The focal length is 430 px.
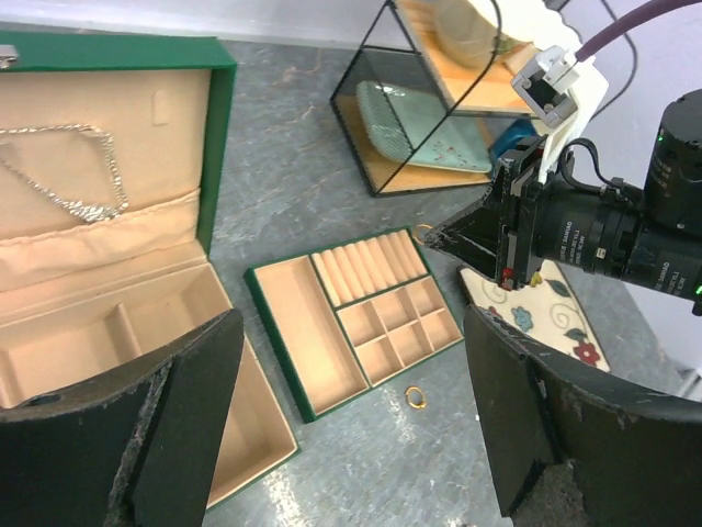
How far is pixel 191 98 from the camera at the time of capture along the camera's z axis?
254 mm

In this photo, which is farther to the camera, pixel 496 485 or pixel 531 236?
pixel 531 236

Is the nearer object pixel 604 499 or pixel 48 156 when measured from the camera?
pixel 604 499

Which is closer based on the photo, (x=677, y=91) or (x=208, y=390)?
(x=208, y=390)

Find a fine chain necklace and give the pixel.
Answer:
[90,212]

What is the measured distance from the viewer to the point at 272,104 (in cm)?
53.9

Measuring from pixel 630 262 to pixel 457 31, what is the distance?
0.957 feet

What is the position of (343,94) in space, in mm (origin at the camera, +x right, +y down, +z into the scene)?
(-18, -230, 580)

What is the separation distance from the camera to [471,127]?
0.66m

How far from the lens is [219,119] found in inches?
10.54

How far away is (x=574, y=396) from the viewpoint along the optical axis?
7.4 cm

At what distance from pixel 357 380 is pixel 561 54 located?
32.0 cm

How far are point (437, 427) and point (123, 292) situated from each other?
1.097 ft

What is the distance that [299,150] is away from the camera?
1.736 feet

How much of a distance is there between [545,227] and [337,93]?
0.39 metres

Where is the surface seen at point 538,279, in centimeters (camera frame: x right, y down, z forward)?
(26.6, 2.1, 63.2)

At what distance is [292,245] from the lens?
18.43 inches

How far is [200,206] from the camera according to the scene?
32.5 cm
